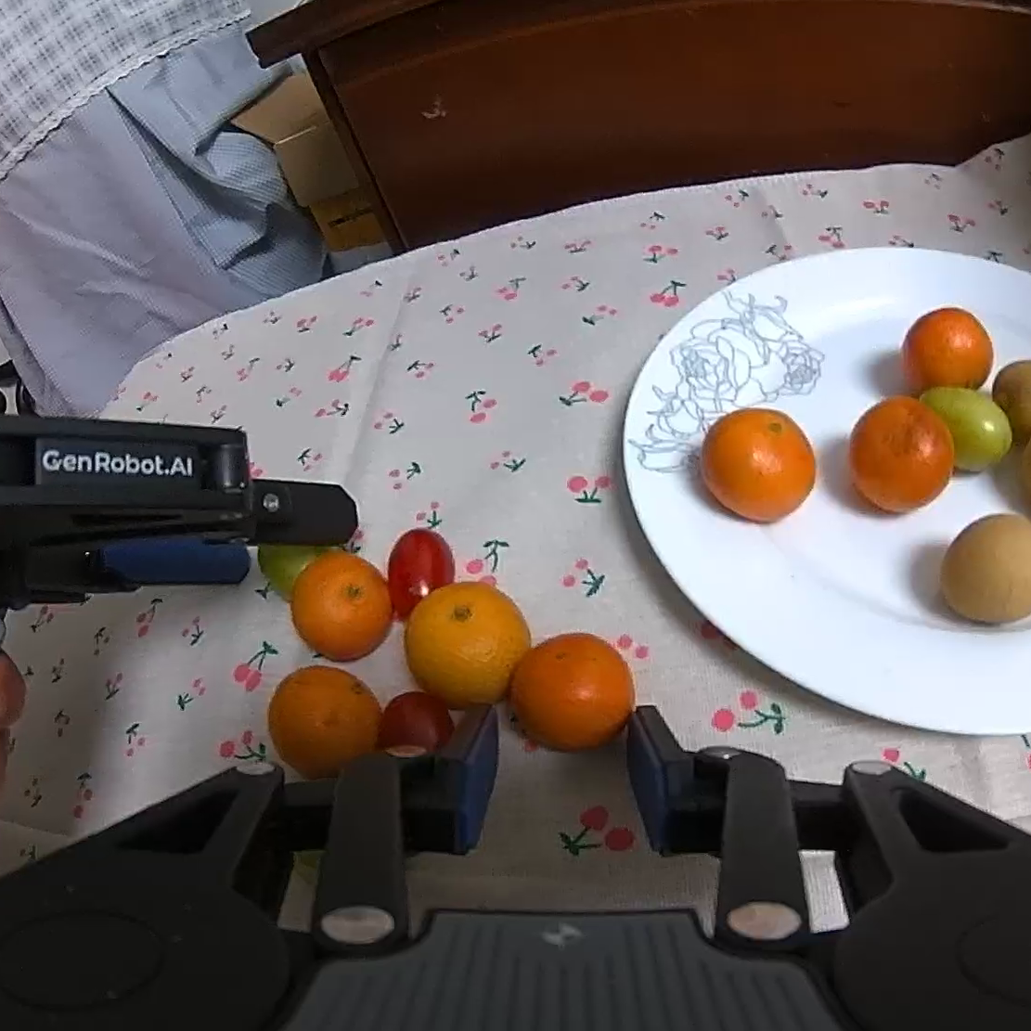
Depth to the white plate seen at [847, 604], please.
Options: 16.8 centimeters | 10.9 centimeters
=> 16.8 centimeters
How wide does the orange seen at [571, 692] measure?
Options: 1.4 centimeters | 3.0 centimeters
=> 3.0 centimeters
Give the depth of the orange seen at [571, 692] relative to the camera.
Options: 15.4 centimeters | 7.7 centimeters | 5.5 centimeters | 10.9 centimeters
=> 15.4 centimeters
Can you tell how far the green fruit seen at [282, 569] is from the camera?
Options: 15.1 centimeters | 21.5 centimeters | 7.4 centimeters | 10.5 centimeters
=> 21.5 centimeters
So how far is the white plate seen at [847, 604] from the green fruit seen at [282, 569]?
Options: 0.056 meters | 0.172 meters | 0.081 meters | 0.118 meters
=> 0.172 meters
